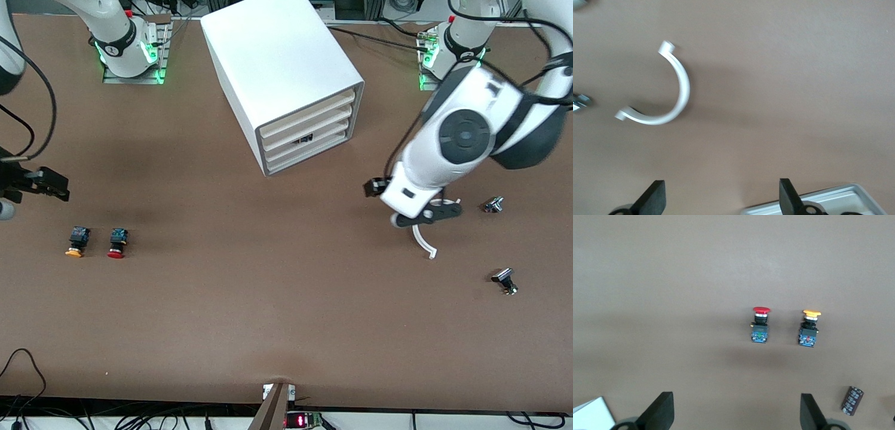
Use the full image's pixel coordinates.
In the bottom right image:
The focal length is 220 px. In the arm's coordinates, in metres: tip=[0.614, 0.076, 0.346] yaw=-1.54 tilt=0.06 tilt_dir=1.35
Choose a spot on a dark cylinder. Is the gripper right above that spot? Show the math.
Dark cylinder: pixel (852, 401)
Spot straight below the gripper: (755, 332)
Offset right in the image ~ 0.224 m
Offset up in the image ~ -0.164 m
Image right, in the arm's axes = (cos(yaw), sin(yaw)) = (cos(-1.54), sin(-1.54)) = (0.031, -1.000)
Image up, in the arm's axes = (-sin(yaw), cos(yaw)) = (1.000, 0.031)
Move = offset right * image right + offset up * image up = 0.224 * (0.031, -1.000) + (-0.164) * (1.000, 0.031) = (-0.157, -0.229) m
Target = tip + move = (0.614, 0.076) + (-0.157, -0.229) = (0.457, -0.153) m
Length of the move = sqrt((-0.157)**2 + (-0.229)**2) = 0.278 m
Lined up (within 0.02 m)? 0.278 >= 0.02, so no
